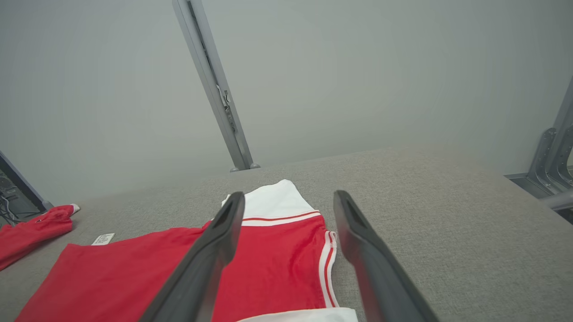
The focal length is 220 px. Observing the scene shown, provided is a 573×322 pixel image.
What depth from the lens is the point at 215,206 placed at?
37.3cm

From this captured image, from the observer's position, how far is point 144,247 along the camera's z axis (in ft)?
1.00

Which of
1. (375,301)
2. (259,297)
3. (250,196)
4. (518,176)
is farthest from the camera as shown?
(518,176)

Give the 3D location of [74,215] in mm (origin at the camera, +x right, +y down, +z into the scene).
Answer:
(-477, 83, 481)

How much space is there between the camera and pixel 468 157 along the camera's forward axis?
15.03 inches

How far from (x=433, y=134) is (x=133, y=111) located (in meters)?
0.97

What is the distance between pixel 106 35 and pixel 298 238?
2.575 ft

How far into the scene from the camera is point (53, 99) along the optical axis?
714mm

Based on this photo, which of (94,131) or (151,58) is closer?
(151,58)

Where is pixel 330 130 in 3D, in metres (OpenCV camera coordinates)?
(0.141, -0.154, 0.711)

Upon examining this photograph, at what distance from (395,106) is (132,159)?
0.93 m

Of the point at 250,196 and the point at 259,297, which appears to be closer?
the point at 259,297

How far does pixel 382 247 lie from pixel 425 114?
72.7 centimetres

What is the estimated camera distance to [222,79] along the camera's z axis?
2.162 feet

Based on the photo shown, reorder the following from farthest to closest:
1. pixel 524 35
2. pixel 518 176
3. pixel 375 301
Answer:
1. pixel 518 176
2. pixel 524 35
3. pixel 375 301

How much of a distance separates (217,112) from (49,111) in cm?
61.4

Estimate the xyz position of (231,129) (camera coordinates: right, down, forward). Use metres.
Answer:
(-0.186, -0.167, 0.741)

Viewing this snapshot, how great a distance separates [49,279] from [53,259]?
0.220ft

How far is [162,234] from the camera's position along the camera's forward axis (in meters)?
0.32

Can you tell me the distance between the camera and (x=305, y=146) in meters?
0.75

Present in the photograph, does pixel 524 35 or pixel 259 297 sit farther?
pixel 524 35

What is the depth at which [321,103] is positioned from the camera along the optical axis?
66.8 cm

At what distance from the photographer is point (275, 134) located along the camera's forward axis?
2.413 ft
